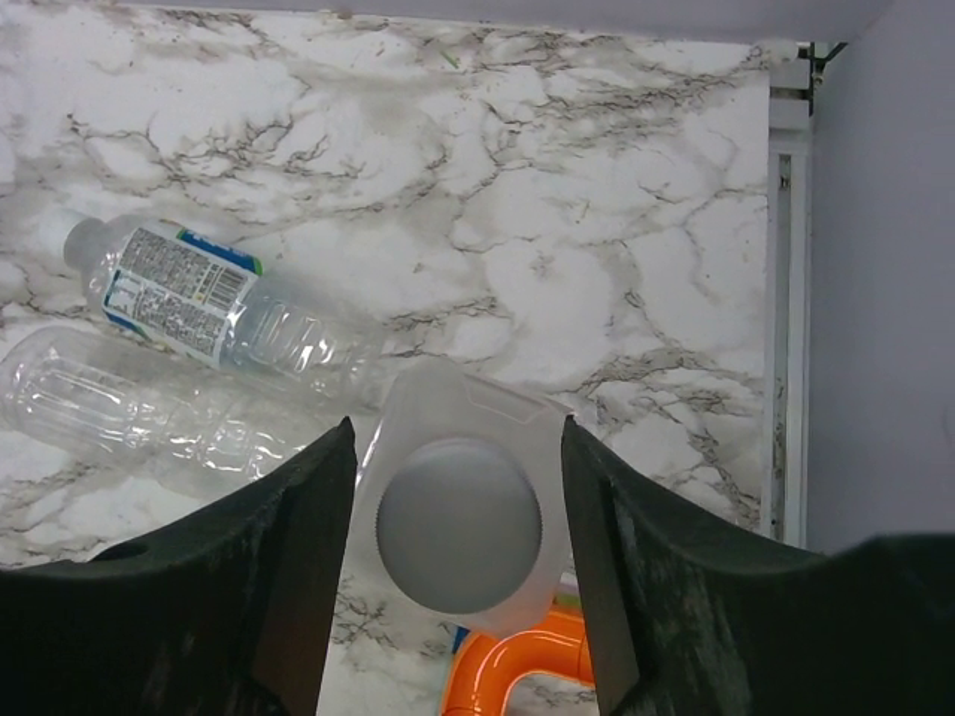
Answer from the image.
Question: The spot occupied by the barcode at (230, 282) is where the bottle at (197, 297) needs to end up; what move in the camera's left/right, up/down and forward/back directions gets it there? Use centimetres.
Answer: 1.7 centimetres to the right, 0.8 centimetres up, 0.2 centimetres forward

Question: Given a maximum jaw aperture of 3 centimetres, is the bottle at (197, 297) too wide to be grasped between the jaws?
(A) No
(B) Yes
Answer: B

